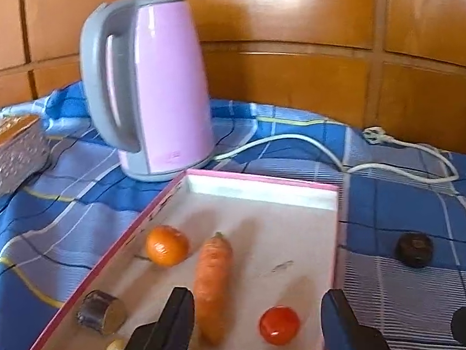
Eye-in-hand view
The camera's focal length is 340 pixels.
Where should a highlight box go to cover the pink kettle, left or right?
Left
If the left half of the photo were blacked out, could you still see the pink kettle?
No
